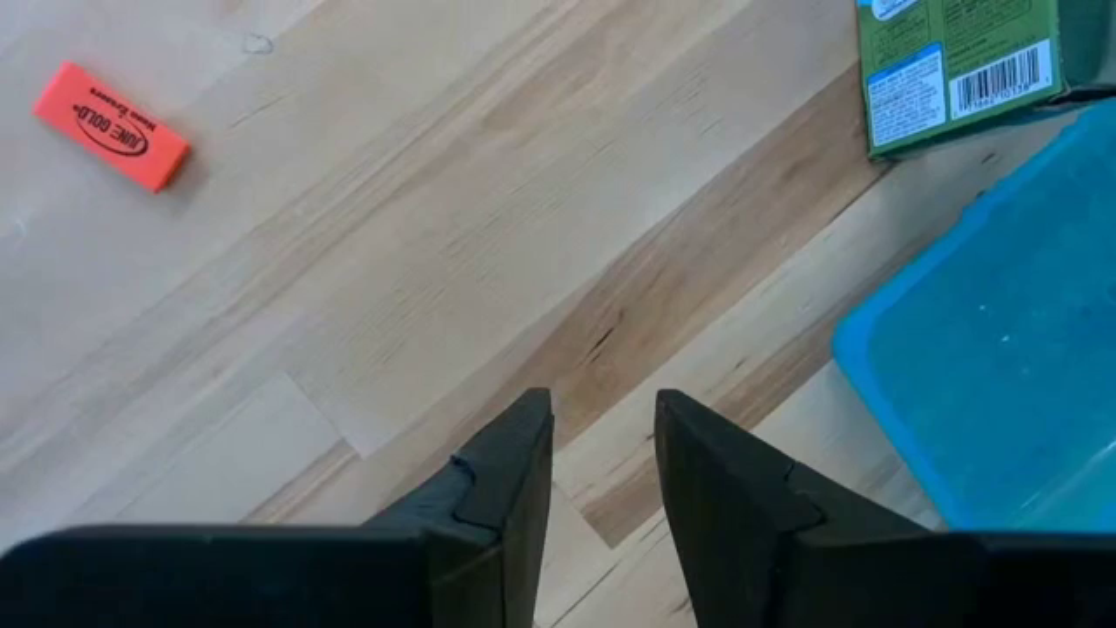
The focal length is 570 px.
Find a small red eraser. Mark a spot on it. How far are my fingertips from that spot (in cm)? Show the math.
Where the fingertips would meet: at (614, 418), depth ≈ 11.0 cm
Small red eraser: at (110, 128), depth ≈ 18.8 cm
Ahead = object depth − fingertip depth = 18.8 − 11.0 = 7.8 cm
Right of the fingertips ≈ -16.2 cm
Down from the fingertips ≈ -8.3 cm
Total distance = √(ahead² + right² + down²) = √(7.8² + (-16.2)² + (-8.3)²) = 19.8 cm
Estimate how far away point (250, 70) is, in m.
0.197
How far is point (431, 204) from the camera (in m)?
0.208
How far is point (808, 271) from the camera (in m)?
0.231
